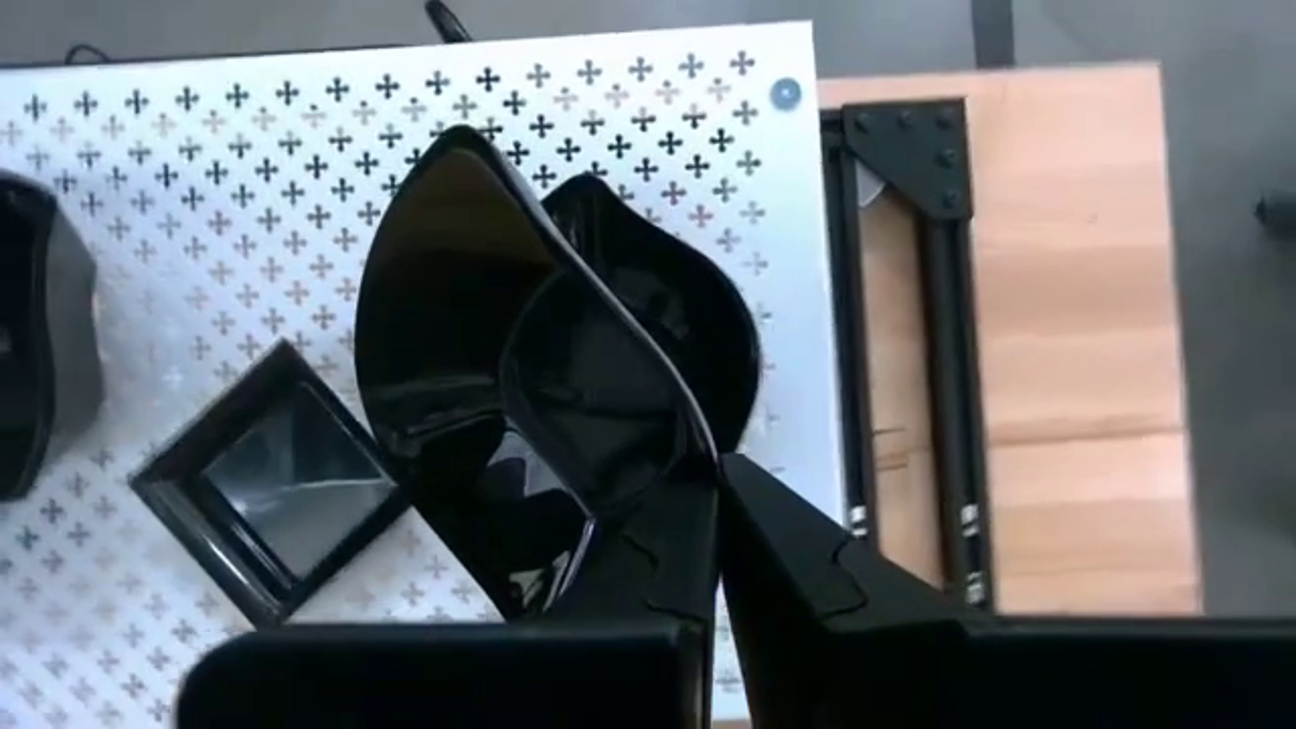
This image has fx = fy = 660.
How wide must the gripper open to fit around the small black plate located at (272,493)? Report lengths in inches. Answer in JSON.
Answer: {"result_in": 2.5}
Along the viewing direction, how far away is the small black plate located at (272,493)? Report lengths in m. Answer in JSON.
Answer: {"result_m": 0.199}
